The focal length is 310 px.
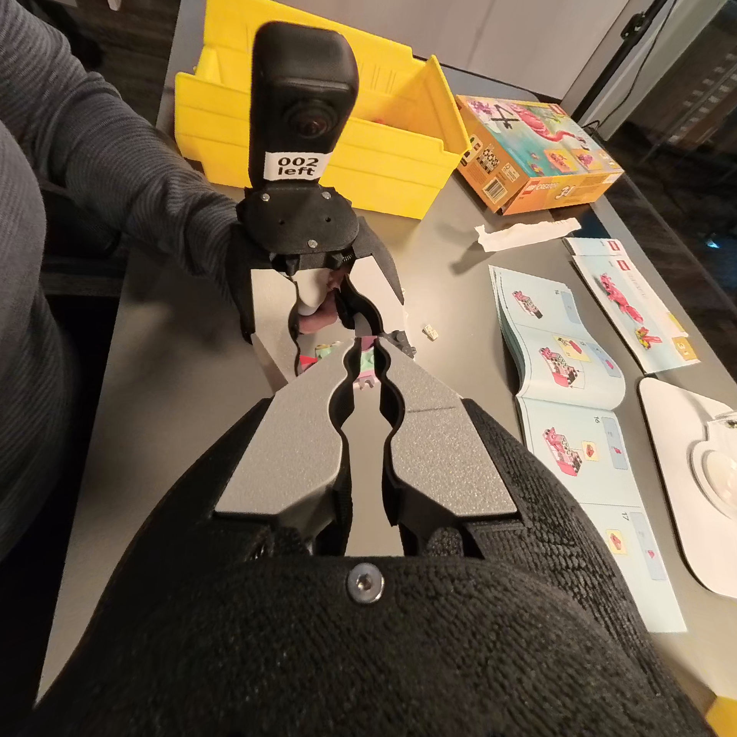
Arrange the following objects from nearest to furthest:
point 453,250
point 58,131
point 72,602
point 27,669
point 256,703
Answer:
point 256,703
point 72,602
point 27,669
point 58,131
point 453,250

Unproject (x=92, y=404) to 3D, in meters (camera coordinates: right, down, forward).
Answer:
(-0.262, 0.034, 0.293)

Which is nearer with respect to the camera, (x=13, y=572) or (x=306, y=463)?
(x=306, y=463)

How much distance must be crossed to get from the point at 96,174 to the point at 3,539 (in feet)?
0.927

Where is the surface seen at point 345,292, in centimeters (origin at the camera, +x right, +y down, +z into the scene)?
(-1.5, -5.0, 20.2)

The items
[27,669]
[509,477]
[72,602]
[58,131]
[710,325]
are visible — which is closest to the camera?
[509,477]

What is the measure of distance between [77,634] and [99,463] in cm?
9.4

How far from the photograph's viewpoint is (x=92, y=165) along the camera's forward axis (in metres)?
0.251

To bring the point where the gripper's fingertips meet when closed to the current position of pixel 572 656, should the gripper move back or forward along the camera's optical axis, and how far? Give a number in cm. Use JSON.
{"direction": "back", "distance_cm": 11.1}

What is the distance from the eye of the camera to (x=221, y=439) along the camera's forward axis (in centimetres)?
8.2

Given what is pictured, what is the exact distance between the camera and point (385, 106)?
0.452m

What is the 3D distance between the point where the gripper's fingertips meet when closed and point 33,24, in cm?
35.1

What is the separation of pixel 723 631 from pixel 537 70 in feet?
12.353

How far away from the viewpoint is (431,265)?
1.262ft

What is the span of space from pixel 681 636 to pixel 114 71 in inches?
97.53

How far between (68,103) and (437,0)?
10.082ft

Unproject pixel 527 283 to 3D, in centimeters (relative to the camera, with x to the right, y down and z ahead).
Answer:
(21.4, -11.5, 41.7)

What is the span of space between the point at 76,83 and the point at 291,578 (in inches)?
15.71

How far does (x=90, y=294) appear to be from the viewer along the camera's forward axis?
0.373 meters

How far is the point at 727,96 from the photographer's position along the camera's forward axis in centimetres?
247.9

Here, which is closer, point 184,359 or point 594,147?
point 184,359

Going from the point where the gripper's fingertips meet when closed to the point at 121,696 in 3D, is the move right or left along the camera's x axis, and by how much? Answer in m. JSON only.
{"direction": "left", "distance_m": 0.031}

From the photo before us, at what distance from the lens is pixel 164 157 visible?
10.22 inches

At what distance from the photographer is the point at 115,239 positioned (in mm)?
377

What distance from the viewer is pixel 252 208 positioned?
0.189 m

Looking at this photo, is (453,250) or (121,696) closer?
(121,696)

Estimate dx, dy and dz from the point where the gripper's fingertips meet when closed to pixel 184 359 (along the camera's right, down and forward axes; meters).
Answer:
(-0.152, 0.006, 0.101)
